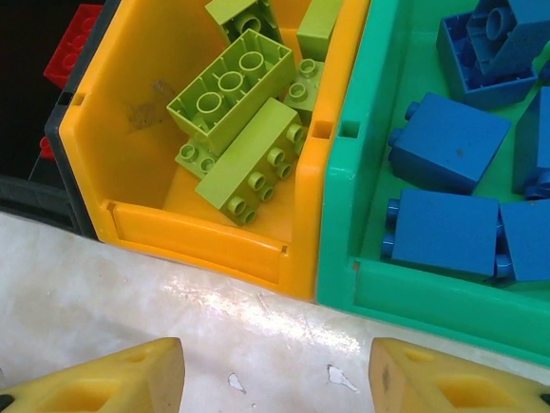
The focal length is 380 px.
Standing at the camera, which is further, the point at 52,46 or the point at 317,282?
the point at 52,46

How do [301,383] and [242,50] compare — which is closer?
[301,383]

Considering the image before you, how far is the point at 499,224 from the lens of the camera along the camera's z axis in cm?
14.9

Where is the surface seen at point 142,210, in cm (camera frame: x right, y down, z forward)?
(-6.4, 0.2, 18.0)

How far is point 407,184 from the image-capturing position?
0.19m

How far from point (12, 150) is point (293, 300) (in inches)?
8.66

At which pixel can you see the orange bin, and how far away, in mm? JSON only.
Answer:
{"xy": [208, 245], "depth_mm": 172}

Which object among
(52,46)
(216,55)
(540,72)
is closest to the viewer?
(540,72)

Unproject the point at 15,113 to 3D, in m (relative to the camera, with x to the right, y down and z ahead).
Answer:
(-0.178, -0.064, 0.255)

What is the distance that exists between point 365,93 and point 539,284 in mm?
102

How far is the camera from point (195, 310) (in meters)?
0.21

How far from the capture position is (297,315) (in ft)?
0.62

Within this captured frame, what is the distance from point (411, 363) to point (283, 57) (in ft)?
0.52

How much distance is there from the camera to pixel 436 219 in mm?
152

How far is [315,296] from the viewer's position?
0.16 metres

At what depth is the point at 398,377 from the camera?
0.07 m

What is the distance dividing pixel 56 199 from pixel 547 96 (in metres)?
0.24

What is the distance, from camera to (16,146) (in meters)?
0.26
